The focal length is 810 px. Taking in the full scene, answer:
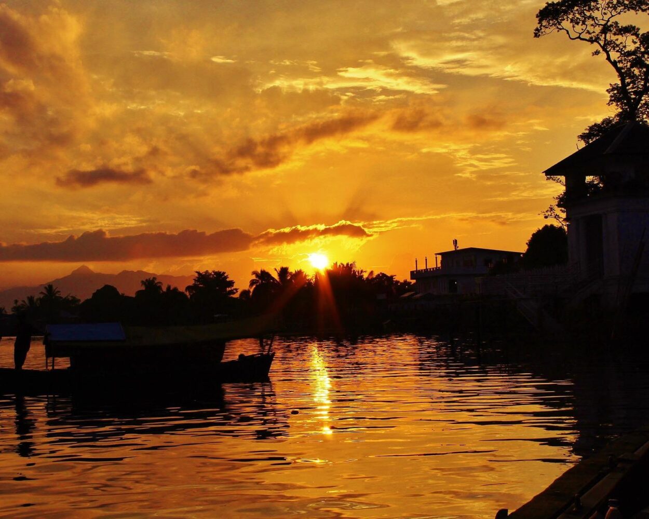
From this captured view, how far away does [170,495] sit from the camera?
1422 centimetres

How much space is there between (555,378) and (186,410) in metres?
16.3

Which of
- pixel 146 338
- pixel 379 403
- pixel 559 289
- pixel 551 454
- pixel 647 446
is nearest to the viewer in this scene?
pixel 647 446

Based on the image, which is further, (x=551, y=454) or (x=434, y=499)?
(x=551, y=454)

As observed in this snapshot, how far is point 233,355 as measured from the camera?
74812 mm

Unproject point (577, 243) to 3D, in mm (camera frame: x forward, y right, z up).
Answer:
(63844, 19954, 1292)

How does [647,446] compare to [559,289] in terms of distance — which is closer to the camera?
[647,446]

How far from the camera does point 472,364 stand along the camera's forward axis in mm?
45812

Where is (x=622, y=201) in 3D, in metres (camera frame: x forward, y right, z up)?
(58.53, 21.60, 4.19)

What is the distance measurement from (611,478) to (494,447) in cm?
666

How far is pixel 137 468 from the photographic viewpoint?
55.1 feet

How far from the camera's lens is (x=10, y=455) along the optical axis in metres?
19.3

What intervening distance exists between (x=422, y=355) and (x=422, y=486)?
40.5m

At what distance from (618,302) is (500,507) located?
47.9 meters

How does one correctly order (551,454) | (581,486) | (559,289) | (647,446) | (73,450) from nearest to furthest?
1. (581,486)
2. (647,446)
3. (551,454)
4. (73,450)
5. (559,289)

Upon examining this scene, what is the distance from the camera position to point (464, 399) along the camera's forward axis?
27766mm

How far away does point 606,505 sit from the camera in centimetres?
1038

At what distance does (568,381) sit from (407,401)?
917cm

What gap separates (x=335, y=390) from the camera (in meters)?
33.0

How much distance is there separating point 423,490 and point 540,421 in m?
9.05

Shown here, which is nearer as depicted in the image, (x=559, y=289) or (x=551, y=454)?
(x=551, y=454)

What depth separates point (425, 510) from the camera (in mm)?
12609

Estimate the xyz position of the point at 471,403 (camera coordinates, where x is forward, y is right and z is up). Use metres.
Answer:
(26.58, 4.84, -4.74)
